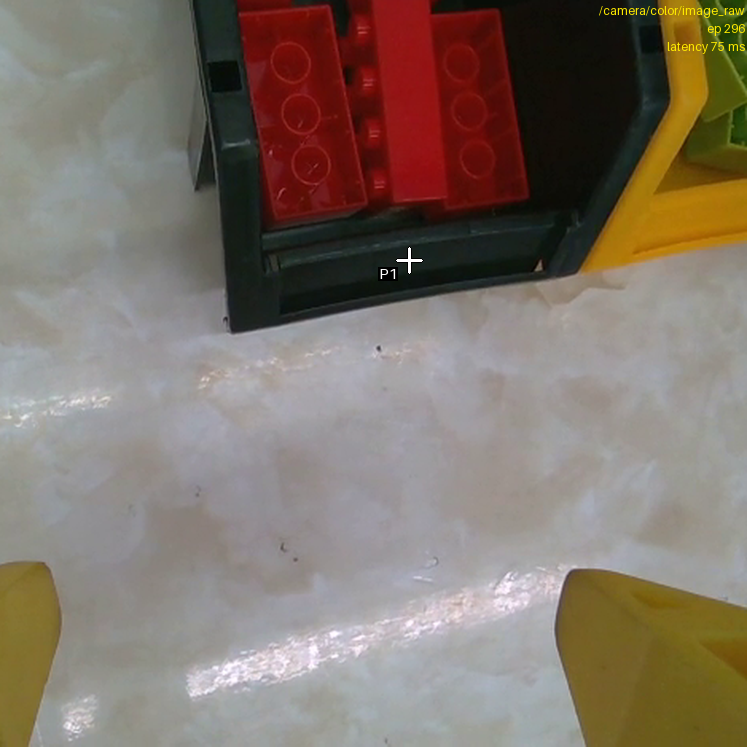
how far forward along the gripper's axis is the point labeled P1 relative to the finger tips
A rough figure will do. 12 cm.
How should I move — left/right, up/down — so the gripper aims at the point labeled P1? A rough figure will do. Right 3 cm / up 2 cm.
